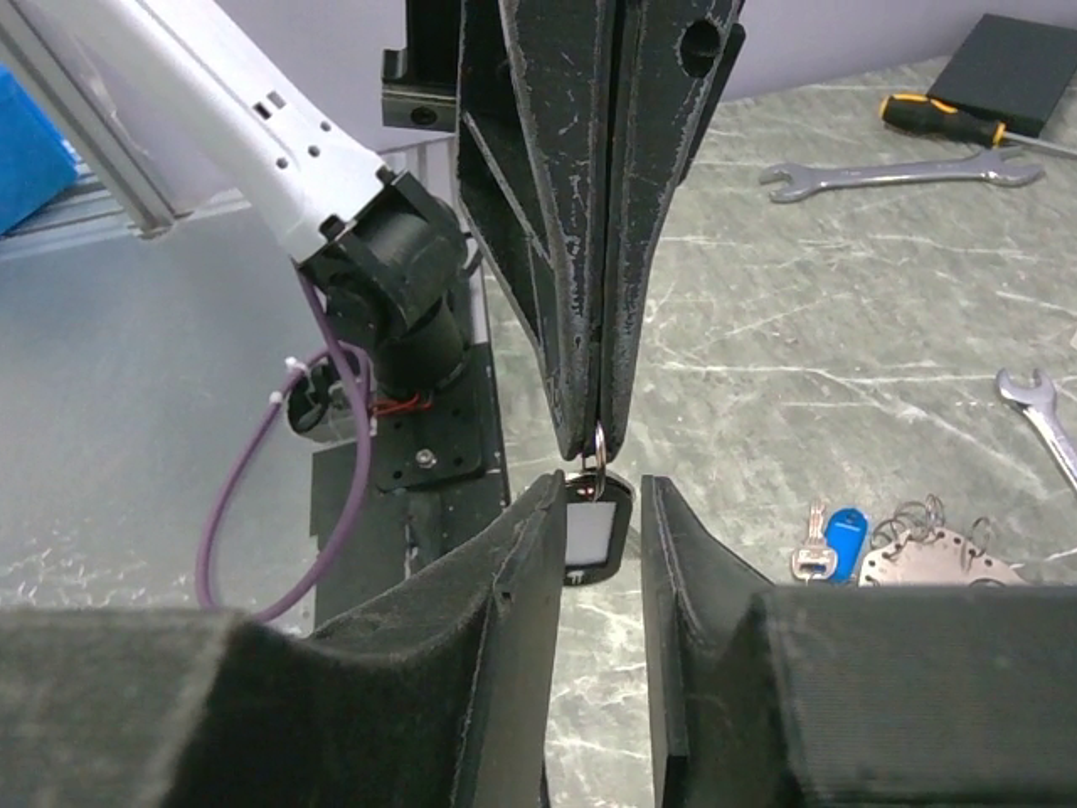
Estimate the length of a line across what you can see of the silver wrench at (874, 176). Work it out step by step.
True size ≈ 20.4 cm
Opposite edges: (786, 183), (1037, 164)
Size in pixels = sqrt((1037 - 786)^2 + (183 - 164)^2) = 252 px
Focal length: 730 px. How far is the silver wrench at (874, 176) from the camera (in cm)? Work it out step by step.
Distance from the camera = focal length * true size / size in pixels = 730 * 20.4 / 252 = 59.1 cm
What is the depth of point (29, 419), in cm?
54.6
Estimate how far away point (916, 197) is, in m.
0.594
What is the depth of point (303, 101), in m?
0.389
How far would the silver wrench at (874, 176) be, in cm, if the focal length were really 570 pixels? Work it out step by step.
Distance from the camera = focal length * true size / size in pixels = 570 * 20.4 / 252 = 46.1 cm
